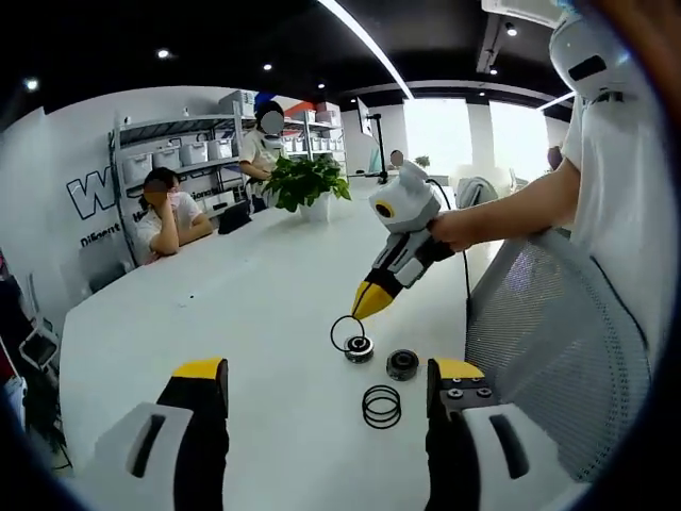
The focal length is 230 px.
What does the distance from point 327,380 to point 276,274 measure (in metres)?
0.349

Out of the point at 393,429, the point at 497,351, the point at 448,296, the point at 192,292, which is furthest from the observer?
the point at 192,292

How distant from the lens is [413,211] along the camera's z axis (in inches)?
9.50

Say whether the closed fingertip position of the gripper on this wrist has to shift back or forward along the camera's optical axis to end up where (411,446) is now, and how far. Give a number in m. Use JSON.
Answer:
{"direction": "forward", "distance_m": 0.048}

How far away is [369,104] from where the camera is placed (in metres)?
5.080

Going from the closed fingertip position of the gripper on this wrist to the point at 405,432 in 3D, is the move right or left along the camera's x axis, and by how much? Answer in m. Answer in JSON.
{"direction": "right", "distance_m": 0.072}

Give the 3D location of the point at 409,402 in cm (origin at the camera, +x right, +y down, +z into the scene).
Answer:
(8.6, 16.9, 21.6)

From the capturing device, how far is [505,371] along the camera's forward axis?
0.199 metres

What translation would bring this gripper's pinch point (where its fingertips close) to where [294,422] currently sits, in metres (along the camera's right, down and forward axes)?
(-0.052, 0.129, 0.092)

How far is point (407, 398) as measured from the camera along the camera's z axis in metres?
0.223

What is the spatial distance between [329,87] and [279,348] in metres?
5.657

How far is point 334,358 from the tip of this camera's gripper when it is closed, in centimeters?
20.0

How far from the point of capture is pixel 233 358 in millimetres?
304

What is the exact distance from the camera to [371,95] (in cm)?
488.0

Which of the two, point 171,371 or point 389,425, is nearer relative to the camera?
point 389,425

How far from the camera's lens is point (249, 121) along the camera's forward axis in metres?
2.468

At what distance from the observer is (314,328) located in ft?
1.187

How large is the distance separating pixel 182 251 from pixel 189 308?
55.2cm

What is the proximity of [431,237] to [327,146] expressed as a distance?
4.461 meters

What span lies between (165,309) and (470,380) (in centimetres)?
60.5

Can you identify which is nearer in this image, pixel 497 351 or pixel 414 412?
pixel 414 412

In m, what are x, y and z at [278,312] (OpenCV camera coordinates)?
(-0.110, 0.100, 0.410)

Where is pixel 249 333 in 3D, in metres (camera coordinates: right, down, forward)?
(-0.151, 0.129, 0.358)

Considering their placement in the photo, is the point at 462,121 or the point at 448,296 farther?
the point at 462,121

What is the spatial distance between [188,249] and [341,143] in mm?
4640

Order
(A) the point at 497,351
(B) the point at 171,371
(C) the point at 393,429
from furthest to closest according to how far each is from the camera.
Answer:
(B) the point at 171,371, (A) the point at 497,351, (C) the point at 393,429

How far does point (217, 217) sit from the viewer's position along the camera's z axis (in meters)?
2.133
